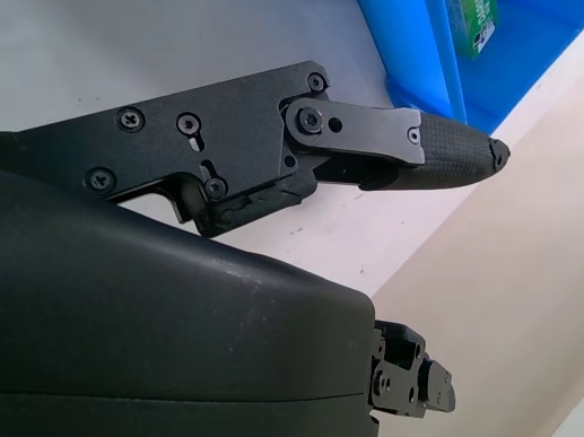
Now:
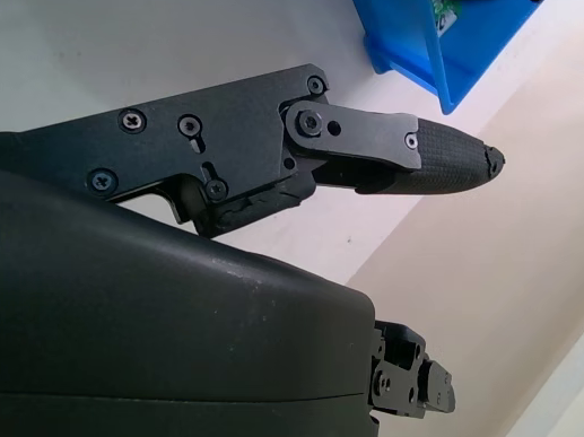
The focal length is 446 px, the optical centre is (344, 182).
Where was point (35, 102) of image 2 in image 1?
hidden
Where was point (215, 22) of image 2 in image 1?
[244, 63]
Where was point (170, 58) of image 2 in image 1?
hidden
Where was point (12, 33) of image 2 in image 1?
[30, 80]
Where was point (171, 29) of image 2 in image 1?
[197, 73]
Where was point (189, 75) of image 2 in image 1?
hidden
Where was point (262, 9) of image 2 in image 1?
[294, 49]
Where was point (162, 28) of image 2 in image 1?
[188, 72]
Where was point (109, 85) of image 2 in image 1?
hidden
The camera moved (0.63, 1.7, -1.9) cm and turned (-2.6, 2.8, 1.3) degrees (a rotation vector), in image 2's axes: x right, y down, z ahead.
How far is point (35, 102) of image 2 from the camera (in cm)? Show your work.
Match in image 1: hidden, so can't triangulate
Depth ≈ 19.4 cm
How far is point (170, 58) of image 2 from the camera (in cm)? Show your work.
Match in image 1: hidden, so can't triangulate
Depth ≈ 22.4 cm
